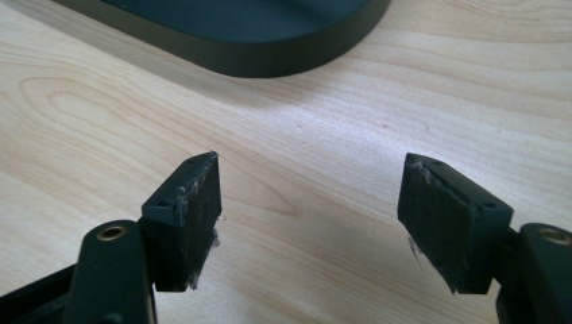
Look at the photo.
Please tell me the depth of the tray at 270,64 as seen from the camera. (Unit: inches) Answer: 5.6
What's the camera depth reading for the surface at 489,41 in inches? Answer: 5.9
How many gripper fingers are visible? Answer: Two
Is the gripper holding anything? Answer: No, it's empty
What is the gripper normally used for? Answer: Grasping and holding objects
